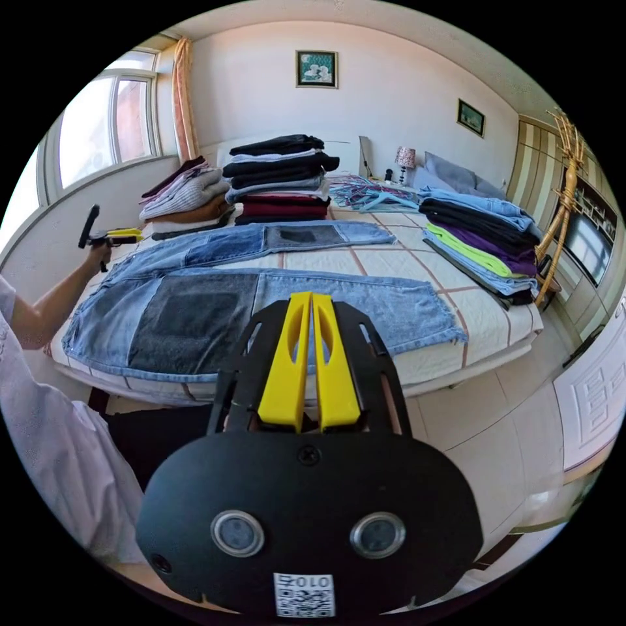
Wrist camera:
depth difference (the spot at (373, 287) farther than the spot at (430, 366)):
67 mm.
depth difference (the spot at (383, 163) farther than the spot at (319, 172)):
1268 mm.
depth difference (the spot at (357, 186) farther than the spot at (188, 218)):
314 mm.
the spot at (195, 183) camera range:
507 mm.
